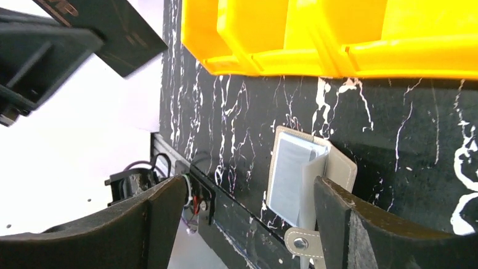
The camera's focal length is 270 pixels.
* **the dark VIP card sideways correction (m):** 0.111 to the left
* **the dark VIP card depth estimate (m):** 0.207
